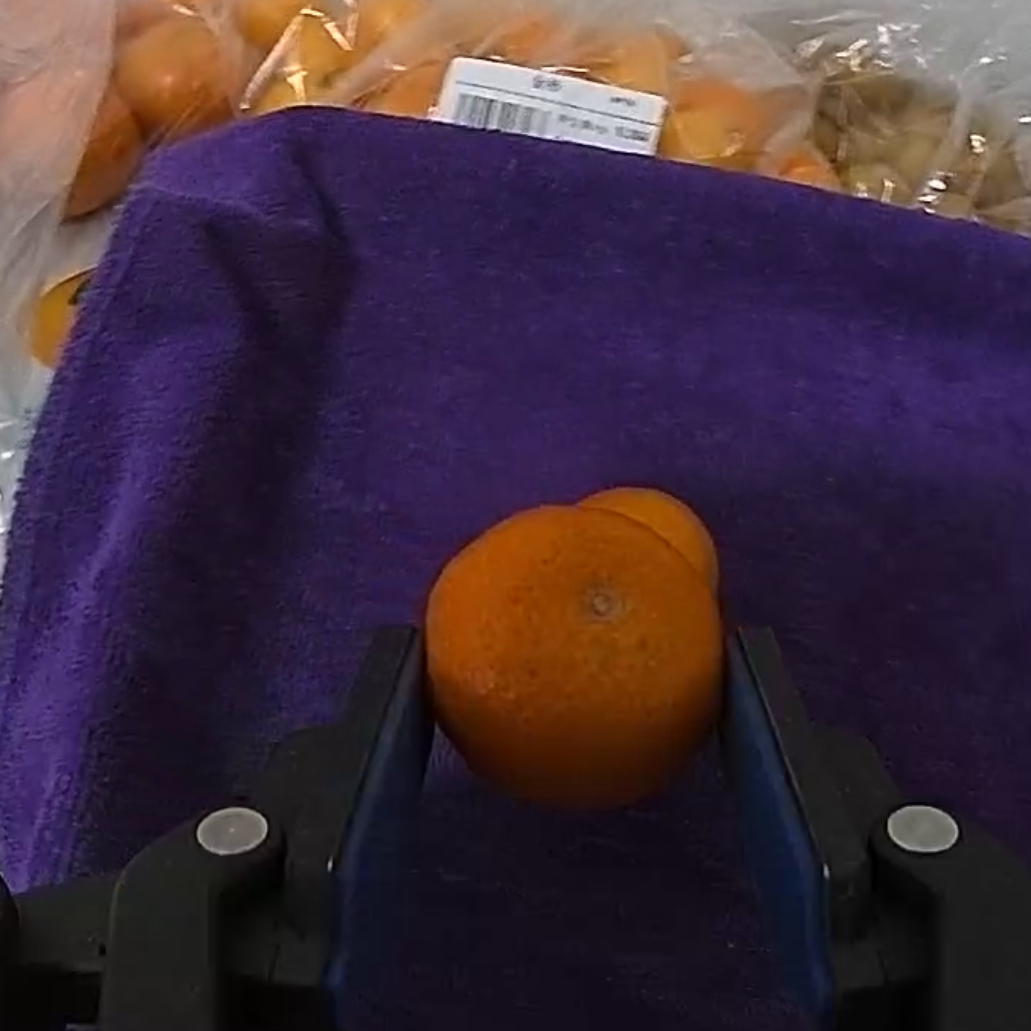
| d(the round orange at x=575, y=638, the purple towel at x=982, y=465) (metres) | 0.15 |
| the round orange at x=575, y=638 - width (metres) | 0.04 |
